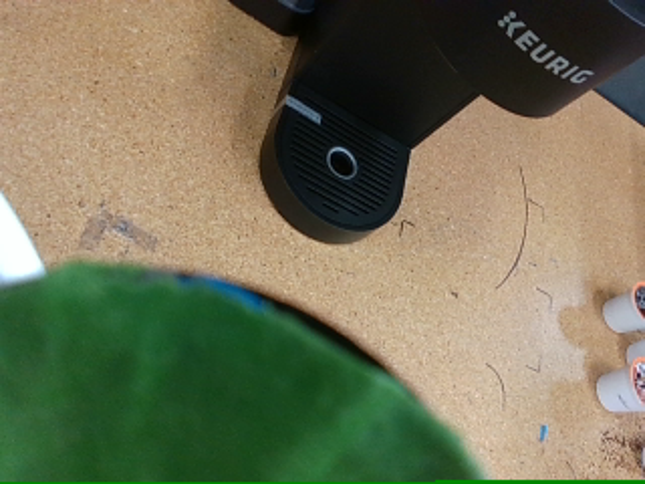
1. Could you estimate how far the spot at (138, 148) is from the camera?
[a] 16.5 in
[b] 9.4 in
a
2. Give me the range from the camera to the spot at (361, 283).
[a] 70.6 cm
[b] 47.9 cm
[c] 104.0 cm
b
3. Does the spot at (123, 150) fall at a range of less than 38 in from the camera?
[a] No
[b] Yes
b
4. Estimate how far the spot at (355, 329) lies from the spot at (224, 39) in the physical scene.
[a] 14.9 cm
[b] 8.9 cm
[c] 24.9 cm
c
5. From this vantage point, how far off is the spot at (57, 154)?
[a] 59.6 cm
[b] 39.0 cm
b
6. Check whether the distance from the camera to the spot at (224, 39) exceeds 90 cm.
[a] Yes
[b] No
b
